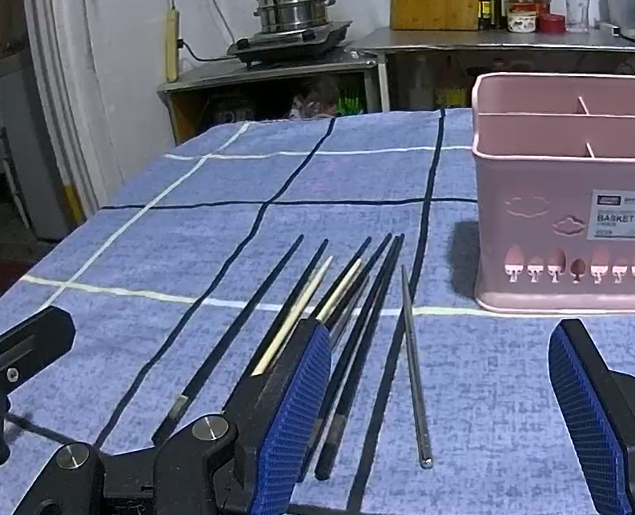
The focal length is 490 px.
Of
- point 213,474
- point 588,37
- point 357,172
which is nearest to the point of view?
point 213,474

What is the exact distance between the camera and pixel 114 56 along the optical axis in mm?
1307

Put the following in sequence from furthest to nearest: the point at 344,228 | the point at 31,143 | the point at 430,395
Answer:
the point at 31,143 > the point at 344,228 > the point at 430,395

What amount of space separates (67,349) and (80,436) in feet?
0.457

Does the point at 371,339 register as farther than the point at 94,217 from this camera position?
No

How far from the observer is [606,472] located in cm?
6.7

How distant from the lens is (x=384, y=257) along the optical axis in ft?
1.282

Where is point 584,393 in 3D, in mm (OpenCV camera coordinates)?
(49, 27, 81)

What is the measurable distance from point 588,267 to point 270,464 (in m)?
0.266

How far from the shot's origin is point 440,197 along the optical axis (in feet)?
1.489

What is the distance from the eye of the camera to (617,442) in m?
0.066

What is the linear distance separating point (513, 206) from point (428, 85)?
1.447m

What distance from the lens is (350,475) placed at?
0.751ft

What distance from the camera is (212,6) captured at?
1.708m

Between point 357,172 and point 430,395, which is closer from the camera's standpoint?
point 430,395

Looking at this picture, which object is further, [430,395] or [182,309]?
[182,309]

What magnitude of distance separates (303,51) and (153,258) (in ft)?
3.642

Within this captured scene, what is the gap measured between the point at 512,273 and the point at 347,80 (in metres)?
1.233

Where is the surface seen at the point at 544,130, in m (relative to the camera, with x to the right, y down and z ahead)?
(0.142, -0.080, 0.281)

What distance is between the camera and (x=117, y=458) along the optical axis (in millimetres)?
82

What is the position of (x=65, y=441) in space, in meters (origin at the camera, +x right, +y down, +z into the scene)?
(-0.168, 0.119, 0.273)

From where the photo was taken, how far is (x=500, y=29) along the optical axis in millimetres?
1467

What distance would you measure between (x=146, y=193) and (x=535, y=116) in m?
0.479
